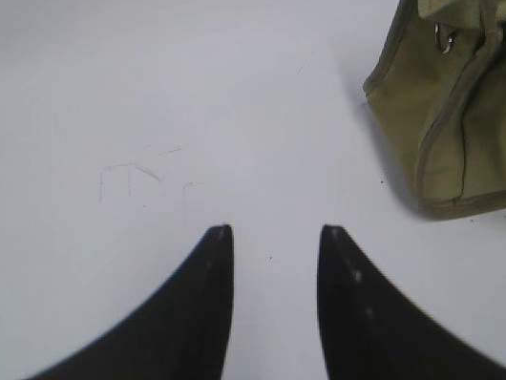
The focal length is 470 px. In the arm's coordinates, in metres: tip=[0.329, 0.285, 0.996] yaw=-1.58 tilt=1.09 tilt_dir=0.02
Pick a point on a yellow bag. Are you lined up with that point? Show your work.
Yellow bag: at (466, 104)
Going straight down, the gripper lands: below the image
Offset right in the image: about 0.124 m
Offset up in the image: about 0.174 m
Image right, in the arm's axes = (cos(yaw), sin(yaw)) = (cos(-1.58), sin(-1.58)) = (-0.009, -1.000)
Image up, in the arm's axes = (-sin(yaw), cos(yaw)) = (1.000, -0.009)
Move = offset right * image right + offset up * image up = 0.124 * (-0.009, -1.000) + 0.174 * (1.000, -0.009) = (0.173, -0.126) m
New position = tip + move = (0.329, 0.285) + (0.173, -0.126) = (0.502, 0.159) m
Length of the move = sqrt(0.173^2 + (-0.126)^2) = 0.214 m
Lined up (within 0.02 m)? 0.214 >= 0.02, so no
